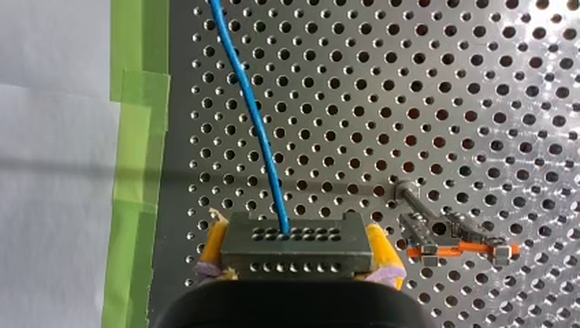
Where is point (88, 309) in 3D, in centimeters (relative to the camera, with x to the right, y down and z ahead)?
(-18.1, 11.9, 36.7)

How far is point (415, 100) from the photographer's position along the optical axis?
307mm

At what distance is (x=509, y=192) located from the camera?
30.3 cm

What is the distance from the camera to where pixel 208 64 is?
327mm

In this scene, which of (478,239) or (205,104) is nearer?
(478,239)

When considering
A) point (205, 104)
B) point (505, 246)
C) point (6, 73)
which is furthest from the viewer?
point (6, 73)

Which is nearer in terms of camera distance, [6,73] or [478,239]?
[478,239]

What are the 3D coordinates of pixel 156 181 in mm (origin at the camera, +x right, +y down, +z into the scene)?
(-112, 5, 343)

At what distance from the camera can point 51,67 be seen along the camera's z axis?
1.154 ft

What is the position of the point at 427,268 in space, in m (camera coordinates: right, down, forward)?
(0.106, 0.073, 0.322)

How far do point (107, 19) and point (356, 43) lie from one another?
0.20 meters

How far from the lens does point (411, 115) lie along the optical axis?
1.045ft

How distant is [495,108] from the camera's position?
299 millimetres

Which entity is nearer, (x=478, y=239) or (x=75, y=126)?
(x=478, y=239)

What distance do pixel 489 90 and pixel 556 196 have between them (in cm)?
9.0

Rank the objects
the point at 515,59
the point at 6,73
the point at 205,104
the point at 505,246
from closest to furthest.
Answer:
the point at 505,246 → the point at 515,59 → the point at 205,104 → the point at 6,73

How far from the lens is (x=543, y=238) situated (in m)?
0.30

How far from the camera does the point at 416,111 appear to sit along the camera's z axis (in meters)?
0.31

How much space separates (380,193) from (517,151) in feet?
0.33

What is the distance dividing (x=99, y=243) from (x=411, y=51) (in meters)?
0.30

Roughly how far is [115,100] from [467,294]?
320 mm

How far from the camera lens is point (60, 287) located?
37.3 cm

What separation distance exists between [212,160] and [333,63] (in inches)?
4.81
